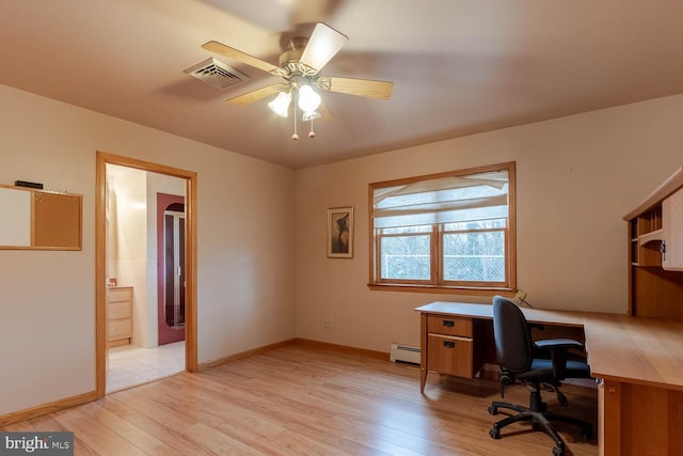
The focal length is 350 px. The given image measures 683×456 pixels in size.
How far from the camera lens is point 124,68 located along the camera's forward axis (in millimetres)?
2328

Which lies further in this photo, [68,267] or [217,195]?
[217,195]

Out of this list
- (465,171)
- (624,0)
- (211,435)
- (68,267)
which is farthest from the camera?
(465,171)

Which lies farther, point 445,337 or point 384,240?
point 384,240

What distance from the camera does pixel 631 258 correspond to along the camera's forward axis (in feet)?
9.18

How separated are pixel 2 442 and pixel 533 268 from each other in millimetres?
4244

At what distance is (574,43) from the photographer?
6.69 ft

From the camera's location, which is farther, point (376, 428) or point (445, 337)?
point (445, 337)

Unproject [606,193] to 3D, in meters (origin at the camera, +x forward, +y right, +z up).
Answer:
(3.00, 2.26, 0.29)

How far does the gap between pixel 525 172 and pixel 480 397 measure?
210cm

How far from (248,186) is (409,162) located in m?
2.01

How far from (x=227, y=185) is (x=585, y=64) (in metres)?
3.53

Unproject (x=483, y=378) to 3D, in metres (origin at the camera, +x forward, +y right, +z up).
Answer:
(3.47, 1.40, -1.48)

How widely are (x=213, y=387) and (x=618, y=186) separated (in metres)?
3.98

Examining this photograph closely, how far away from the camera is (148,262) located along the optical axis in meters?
4.82

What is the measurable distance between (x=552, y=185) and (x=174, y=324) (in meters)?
5.08

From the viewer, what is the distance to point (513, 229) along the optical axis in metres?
3.42

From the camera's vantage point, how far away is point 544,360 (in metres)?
2.48

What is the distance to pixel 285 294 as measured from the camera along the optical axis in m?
4.90

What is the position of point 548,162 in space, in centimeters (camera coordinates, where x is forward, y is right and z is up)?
(327, 191, 60)

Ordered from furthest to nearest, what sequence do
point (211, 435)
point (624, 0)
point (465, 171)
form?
point (465, 171)
point (211, 435)
point (624, 0)

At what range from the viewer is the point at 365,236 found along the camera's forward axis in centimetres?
442

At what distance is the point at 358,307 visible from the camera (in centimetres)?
442
